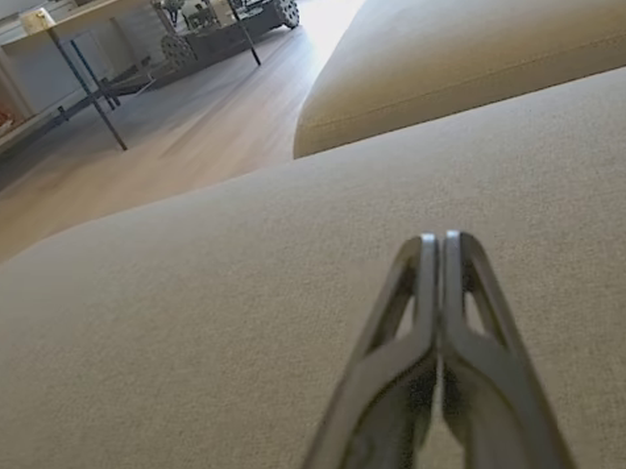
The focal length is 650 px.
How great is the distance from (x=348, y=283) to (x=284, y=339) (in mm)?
44

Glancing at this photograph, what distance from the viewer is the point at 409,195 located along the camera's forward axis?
405mm

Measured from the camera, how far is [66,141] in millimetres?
2959

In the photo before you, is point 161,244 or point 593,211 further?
point 161,244

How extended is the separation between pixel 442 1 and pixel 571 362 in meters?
0.82

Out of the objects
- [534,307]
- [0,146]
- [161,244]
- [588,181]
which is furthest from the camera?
[0,146]

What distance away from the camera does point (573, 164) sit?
0.35m

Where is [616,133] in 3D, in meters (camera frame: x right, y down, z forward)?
(0.180, -0.060, 0.362)

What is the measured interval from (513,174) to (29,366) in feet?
1.06

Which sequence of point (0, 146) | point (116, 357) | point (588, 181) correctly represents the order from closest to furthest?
point (588, 181) → point (116, 357) → point (0, 146)

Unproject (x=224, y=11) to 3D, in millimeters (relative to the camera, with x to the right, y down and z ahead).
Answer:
(-423, -1088, 3228)

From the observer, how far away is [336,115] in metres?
0.78

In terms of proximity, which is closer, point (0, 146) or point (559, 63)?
point (559, 63)

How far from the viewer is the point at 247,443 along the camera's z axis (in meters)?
0.30

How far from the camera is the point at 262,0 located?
3.26 meters

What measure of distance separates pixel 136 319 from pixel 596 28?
0.55m

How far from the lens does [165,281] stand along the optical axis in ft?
1.50

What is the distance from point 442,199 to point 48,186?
7.597 ft

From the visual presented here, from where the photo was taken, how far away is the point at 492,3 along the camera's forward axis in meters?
0.83

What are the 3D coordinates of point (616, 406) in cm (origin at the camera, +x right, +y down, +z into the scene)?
(10.8, 6.3, 22.2)

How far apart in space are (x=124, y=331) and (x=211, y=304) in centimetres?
6.1

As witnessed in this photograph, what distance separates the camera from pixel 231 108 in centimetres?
242.8

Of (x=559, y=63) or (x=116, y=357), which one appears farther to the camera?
(x=559, y=63)
